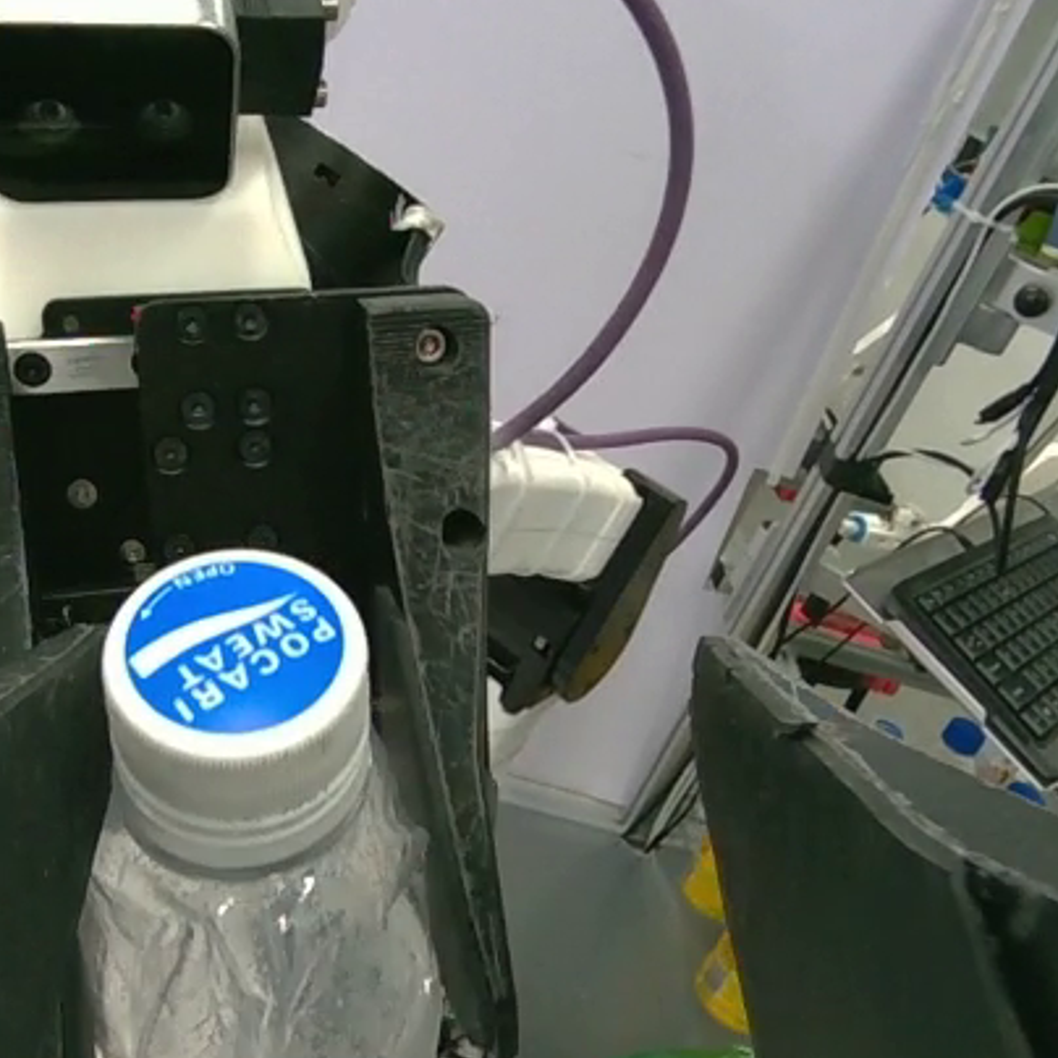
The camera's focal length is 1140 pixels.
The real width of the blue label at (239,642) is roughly 2.4 centimetres.
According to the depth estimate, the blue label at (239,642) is 12.4 centimetres from the camera.
